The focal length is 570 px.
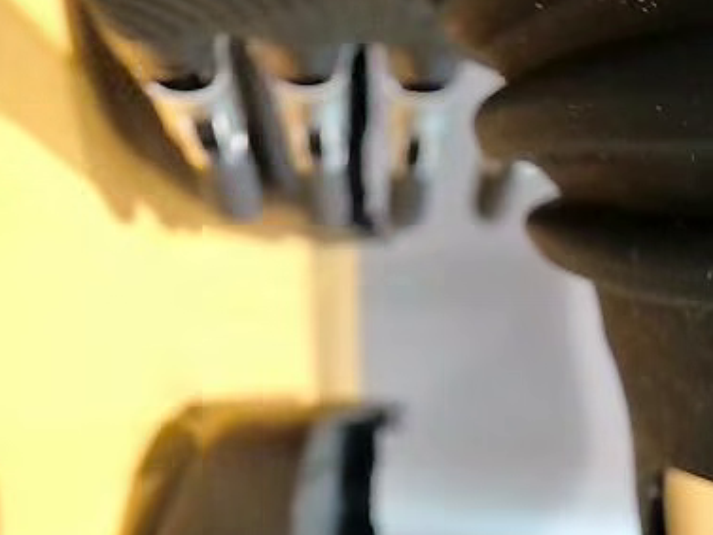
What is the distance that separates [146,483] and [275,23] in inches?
4.59

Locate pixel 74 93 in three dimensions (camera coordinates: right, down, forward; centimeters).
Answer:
(-6.5, -4.0, 13.7)

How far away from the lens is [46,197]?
122 mm

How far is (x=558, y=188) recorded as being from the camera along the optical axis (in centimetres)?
6.8

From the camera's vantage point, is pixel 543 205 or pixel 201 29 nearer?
pixel 543 205

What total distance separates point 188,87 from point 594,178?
0.268ft

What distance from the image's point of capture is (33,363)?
0.378ft

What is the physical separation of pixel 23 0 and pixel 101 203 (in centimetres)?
4.4

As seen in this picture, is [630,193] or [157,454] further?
[157,454]

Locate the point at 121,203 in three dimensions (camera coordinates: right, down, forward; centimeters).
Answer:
(-6.0, -1.6, 14.9)

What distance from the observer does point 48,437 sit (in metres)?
0.12

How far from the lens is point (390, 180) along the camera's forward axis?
141mm

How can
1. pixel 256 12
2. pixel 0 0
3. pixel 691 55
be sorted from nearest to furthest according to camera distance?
pixel 691 55 → pixel 256 12 → pixel 0 0

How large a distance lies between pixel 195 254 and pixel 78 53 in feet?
0.21

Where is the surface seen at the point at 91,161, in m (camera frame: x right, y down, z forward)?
(-0.063, -0.025, 0.139)

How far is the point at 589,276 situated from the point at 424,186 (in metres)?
0.08

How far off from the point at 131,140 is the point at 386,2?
0.10 m

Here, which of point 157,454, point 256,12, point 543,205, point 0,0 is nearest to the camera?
point 543,205

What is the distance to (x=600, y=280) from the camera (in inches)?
2.43

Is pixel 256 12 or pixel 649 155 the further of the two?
pixel 256 12

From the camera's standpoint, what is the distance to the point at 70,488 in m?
0.12

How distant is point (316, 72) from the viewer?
111mm

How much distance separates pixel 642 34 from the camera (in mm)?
54
